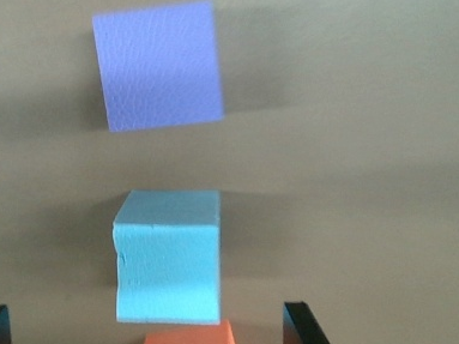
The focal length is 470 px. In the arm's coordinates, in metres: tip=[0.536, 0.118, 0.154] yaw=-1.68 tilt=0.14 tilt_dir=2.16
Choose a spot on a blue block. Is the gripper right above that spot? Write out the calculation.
Blue block: at (165, 230)
Going straight down, the gripper lands at: (176, 213)
Offset right in the image ~ -0.004 m
Offset up in the image ~ -0.006 m
Image right, in the arm's axes = (cos(yaw), sin(yaw)) = (cos(-1.68), sin(-1.68)) = (-0.109, -0.994)
Image up, in the arm's axes = (-sin(yaw), cos(yaw)) = (0.994, -0.109)
Move = offset right * image right + offset up * image up = -0.004 * (-0.109, -0.994) + (-0.006) * (0.994, -0.109) = (-0.006, 0.005) m
Target = tip + move = (0.536, 0.118) + (-0.006, 0.005) = (0.530, 0.123) m
Distance to move = sqrt((-0.006)**2 + 0.005**2) = 0.008 m
Lined up (within 0.02 m)? 0.008 < 0.02, so yes
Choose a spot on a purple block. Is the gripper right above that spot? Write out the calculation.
Purple block: at (157, 52)
Going straight down, the gripper lands at: (176, 213)
Offset right in the image ~ -0.007 m
Offset up in the image ~ 0.089 m
Image right, in the arm's axes = (cos(yaw), sin(yaw)) = (cos(-1.68), sin(-1.68)) = (-0.109, -0.994)
Image up, in the arm's axes = (-sin(yaw), cos(yaw)) = (0.994, -0.109)
Move = offset right * image right + offset up * image up = -0.007 * (-0.109, -0.994) + 0.089 * (0.994, -0.109) = (0.089, -0.003) m
Target = tip + move = (0.536, 0.118) + (0.089, -0.003) = (0.625, 0.115) m
Distance to move = sqrt(0.089**2 + (-0.003)**2) = 0.089 m
Lined up (within 0.02 m)? 0.089 >= 0.02, so no
